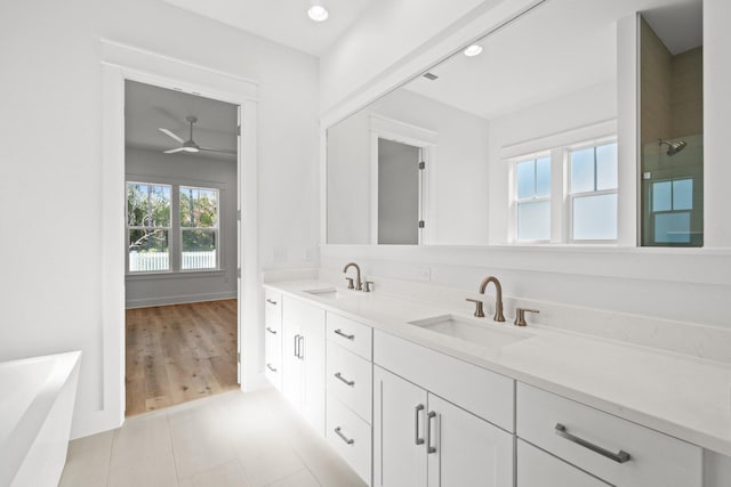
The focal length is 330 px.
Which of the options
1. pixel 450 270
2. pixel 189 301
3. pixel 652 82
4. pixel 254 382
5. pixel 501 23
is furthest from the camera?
pixel 189 301

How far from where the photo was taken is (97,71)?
2.11m

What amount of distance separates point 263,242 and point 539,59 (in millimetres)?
2208

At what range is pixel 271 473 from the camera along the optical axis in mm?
1747

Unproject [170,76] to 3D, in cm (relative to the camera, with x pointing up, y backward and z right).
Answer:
(117, -233, -137)

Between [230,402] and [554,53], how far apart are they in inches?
114

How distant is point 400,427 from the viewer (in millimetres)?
1334

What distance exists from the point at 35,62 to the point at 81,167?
24.6 inches

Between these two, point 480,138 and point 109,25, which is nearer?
point 480,138

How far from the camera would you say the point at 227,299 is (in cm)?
683

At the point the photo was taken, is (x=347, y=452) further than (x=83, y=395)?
No

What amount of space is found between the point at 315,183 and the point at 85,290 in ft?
5.98

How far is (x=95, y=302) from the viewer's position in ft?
6.92

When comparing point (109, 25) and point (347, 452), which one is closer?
point (347, 452)

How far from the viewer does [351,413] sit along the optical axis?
1.62 metres

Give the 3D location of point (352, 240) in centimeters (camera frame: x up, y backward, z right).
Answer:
(3, -265, -10)

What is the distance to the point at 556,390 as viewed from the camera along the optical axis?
845 mm

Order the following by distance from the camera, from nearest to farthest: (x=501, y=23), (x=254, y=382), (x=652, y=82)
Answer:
(x=652, y=82) < (x=501, y=23) < (x=254, y=382)

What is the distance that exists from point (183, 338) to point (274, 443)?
274cm

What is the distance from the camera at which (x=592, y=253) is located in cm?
128

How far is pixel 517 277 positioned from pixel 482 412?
71 cm

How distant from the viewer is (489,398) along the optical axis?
3.32 feet

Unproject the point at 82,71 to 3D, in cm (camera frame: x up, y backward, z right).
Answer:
(108, -207, -176)
